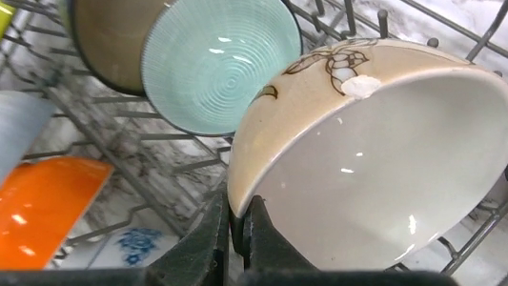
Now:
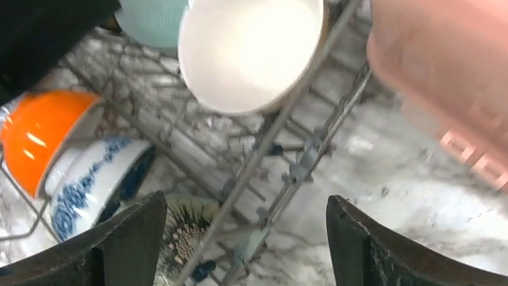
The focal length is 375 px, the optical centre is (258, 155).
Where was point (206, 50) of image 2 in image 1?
hidden
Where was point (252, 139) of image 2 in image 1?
hidden
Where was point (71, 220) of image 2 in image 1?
out of view
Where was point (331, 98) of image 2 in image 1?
hidden
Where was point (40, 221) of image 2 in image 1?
hidden
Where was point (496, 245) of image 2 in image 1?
out of view
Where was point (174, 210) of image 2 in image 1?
out of view
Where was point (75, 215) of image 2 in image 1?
out of view
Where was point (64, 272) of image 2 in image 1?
on the gripper
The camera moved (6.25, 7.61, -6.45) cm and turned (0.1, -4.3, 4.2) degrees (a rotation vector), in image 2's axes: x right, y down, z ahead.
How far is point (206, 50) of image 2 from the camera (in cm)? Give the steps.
Same point in image 1: hidden, so can't triangulate
Estimated depth: about 29.4 cm
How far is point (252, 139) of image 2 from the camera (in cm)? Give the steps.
Same point in image 1: hidden, so can't triangulate
Estimated depth: about 36.7 cm
